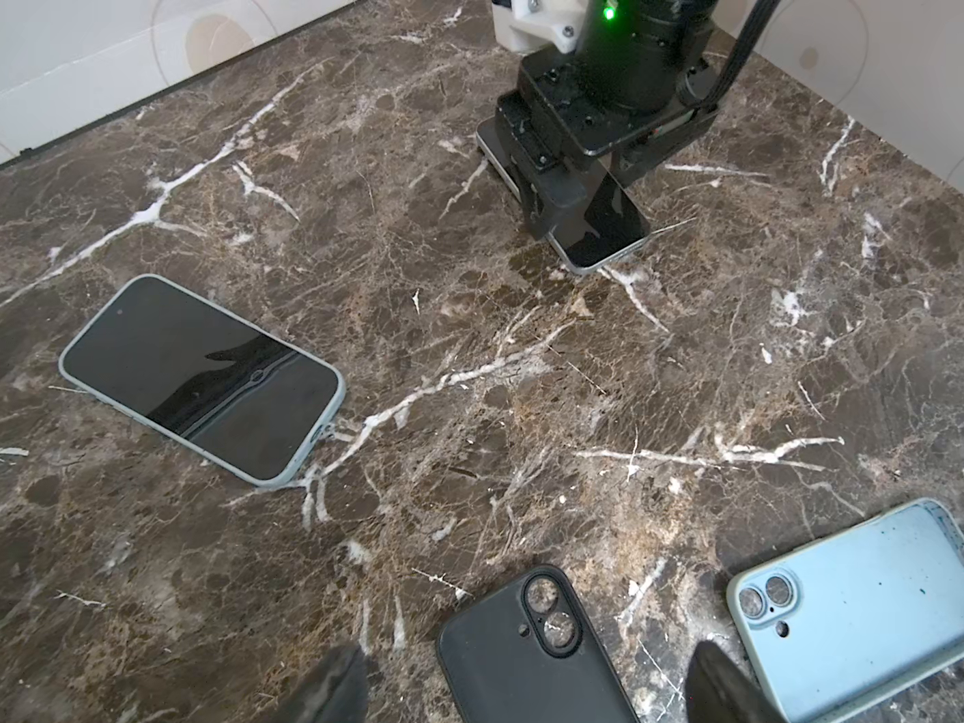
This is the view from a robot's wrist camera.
**Question:** Would shoving the cased phone rightward bring it closer to the middle of the picture?
1. yes
2. no
**Answer:** 1.

**Question:** If the pale blue case @ x=869, y=623 were dragged vertically to the bottom of the photo, would the bottom-right quarter contain it?
1. yes
2. no
**Answer:** 1.

